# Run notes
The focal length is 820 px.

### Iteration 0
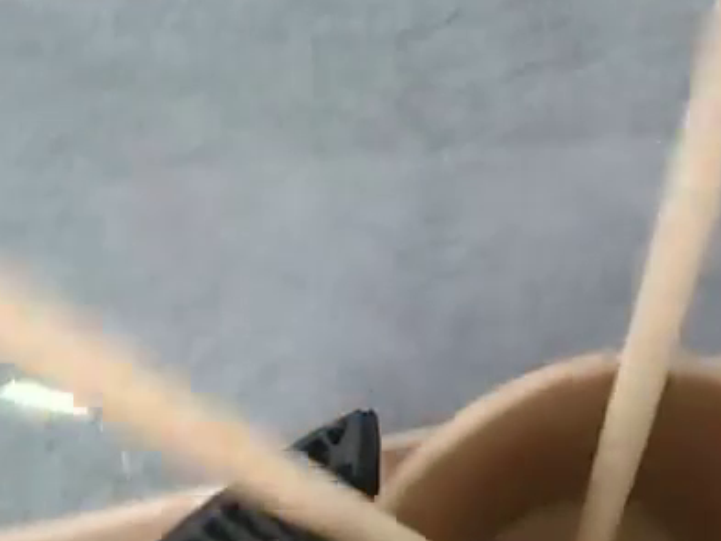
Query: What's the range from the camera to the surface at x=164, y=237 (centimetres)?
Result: 34.1

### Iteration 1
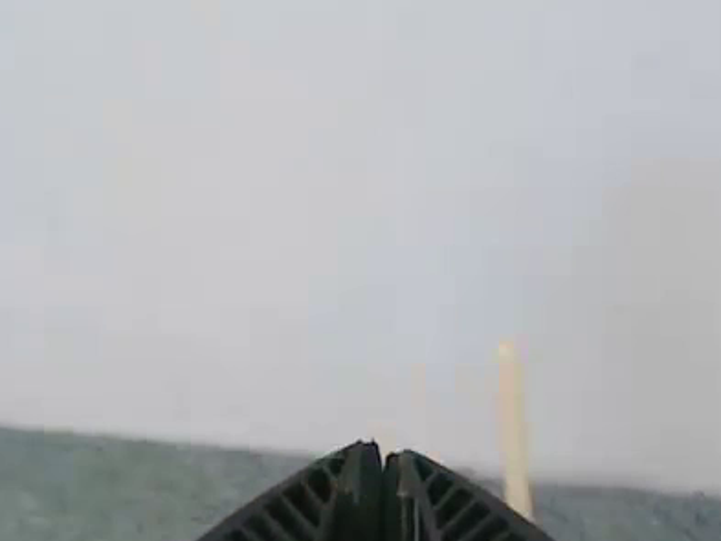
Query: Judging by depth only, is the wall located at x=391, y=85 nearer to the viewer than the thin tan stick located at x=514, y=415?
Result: Yes.

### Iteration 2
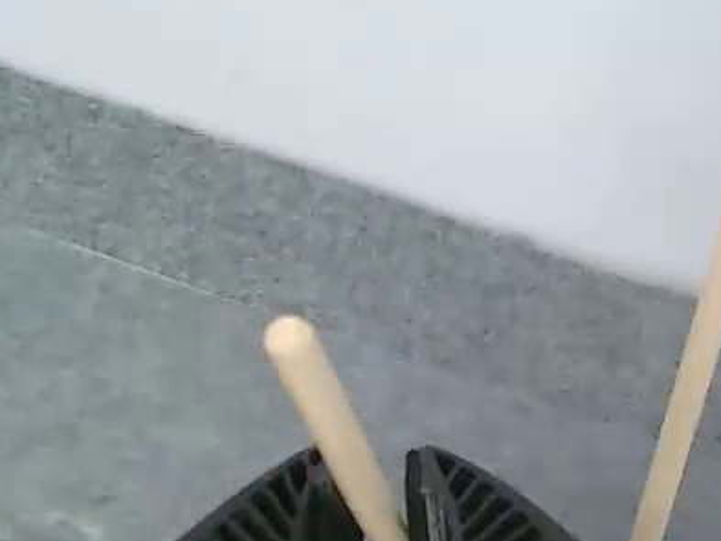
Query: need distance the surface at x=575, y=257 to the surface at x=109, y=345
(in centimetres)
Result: 24.2
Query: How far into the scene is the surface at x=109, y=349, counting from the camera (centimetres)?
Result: 38.2
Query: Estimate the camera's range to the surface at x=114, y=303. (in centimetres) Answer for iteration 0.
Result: 33.2

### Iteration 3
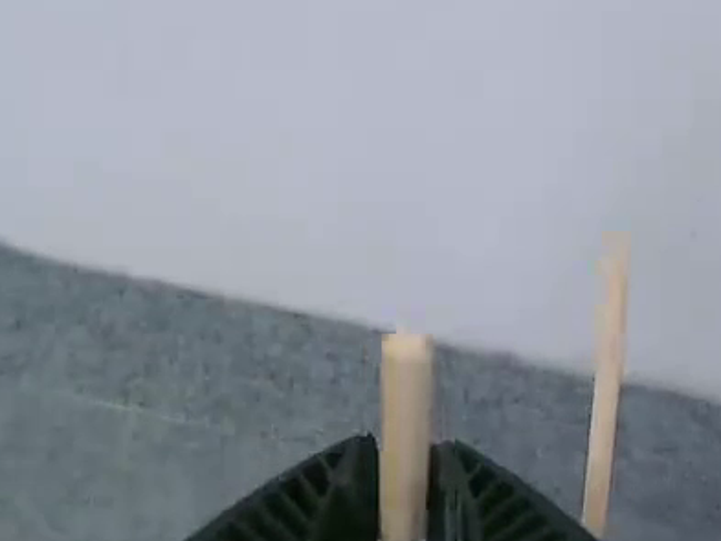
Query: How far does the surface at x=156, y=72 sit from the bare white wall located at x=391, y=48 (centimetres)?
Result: 12.1
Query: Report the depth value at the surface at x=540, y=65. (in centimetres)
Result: 37.0
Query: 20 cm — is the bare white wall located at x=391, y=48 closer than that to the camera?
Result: No.

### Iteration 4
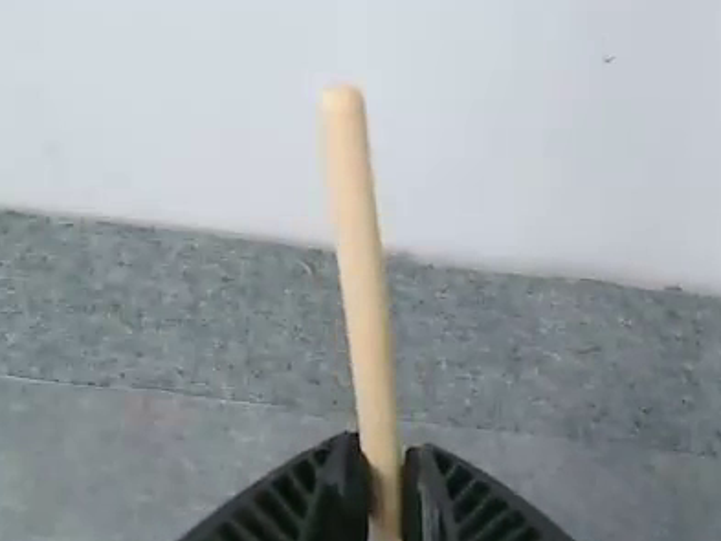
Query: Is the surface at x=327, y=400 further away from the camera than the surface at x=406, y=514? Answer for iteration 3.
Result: Yes.
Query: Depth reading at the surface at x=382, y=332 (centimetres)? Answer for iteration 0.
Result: 31.3
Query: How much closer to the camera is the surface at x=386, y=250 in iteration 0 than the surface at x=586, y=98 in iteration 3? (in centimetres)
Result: 5.0
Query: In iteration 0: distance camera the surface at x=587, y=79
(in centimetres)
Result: 34.2
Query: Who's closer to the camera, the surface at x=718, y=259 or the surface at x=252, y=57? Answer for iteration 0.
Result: surface at x=718, y=259
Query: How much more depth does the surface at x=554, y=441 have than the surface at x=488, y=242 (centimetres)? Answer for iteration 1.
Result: 6.8
